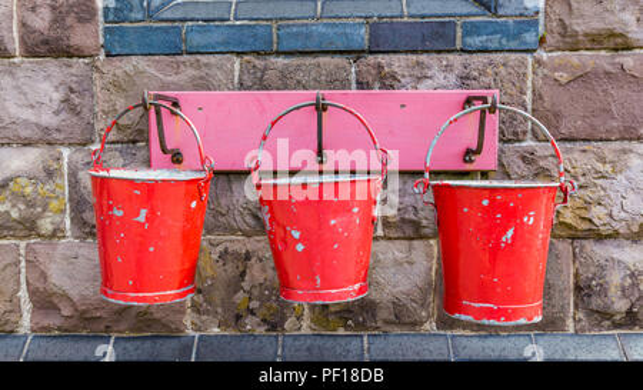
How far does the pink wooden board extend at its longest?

0.87 meters

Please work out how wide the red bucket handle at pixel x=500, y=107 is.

0.29 meters

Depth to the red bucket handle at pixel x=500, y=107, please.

1.53 meters

